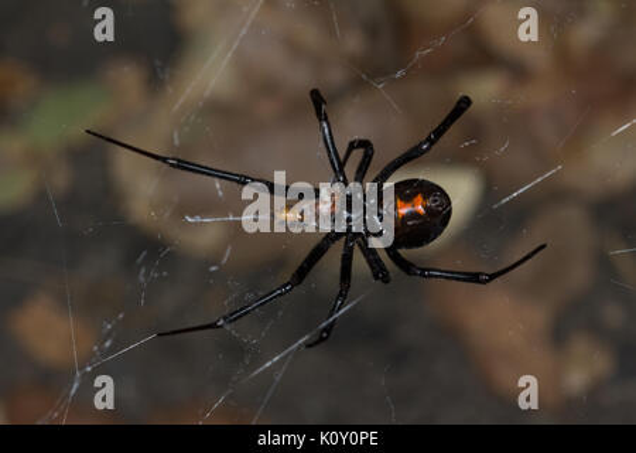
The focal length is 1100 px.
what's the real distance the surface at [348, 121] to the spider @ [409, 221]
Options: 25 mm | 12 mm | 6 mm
25 mm

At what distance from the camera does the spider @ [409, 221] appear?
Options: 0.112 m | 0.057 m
0.112 m

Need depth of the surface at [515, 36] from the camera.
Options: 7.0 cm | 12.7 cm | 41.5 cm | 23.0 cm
12.7 cm

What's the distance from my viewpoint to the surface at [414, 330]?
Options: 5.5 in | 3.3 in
5.5 in

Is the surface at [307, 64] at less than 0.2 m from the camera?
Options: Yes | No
Yes

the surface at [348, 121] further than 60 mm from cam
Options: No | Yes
Yes

